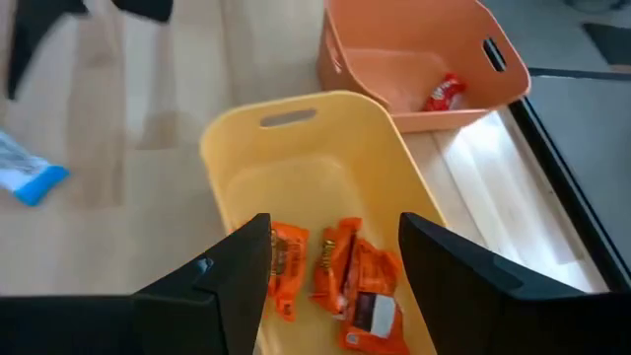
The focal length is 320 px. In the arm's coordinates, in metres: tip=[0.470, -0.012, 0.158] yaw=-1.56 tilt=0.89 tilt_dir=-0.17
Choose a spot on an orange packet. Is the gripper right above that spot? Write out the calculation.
Orange packet: at (338, 238)
Where the gripper would land: (289, 293)
Error right in the picture ≈ 0.037 m
Error up in the picture ≈ 0.044 m
Picture right, in the arm's axes = (cos(yaw), sin(yaw)) = (cos(-1.56), sin(-1.56)) = (0.011, -1.000)
Picture up, in the arm's axes = (-sin(yaw), cos(yaw)) = (1.000, 0.011)
Move = error right · picture right + error up · picture up = 0.037 · (0.011, -1.000) + 0.044 · (1.000, 0.011) = (0.044, -0.037) m
Target = tip + move = (0.470, -0.012) + (0.044, -0.037) = (0.514, -0.049) m
Distance to move = √(0.044² + (-0.037)²) = 0.057 m
Lined up (within 0.02 m)? 0.057 ≥ 0.02, so no
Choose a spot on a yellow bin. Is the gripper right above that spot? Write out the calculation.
Yellow bin: at (308, 159)
Where the gripper would land: (289, 293)
Error right in the picture ≈ 0.016 m
Error up in the picture ≈ 0.124 m
Picture right, in the arm's axes = (cos(yaw), sin(yaw)) = (cos(-1.56), sin(-1.56)) = (0.011, -1.000)
Picture up, in the arm's axes = (-sin(yaw), cos(yaw)) = (1.000, 0.011)
Move = error right · picture right + error up · picture up = 0.016 · (0.011, -1.000) + 0.124 · (1.000, 0.011) = (0.124, -0.015) m
Target = tip + move = (0.470, -0.012) + (0.124, -0.015) = (0.594, -0.027) m
Distance to move = √(0.124² + (-0.015)²) = 0.125 m
Lined up (within 0.02 m)? 0.125 ≥ 0.02, so no
